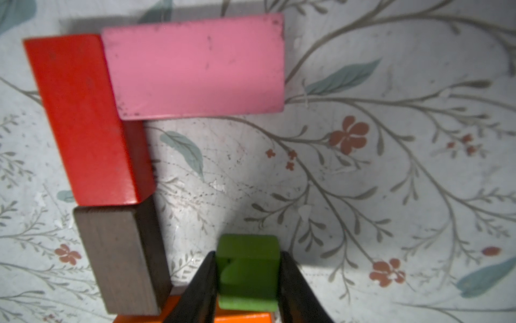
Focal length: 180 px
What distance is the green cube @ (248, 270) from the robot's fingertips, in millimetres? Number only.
14

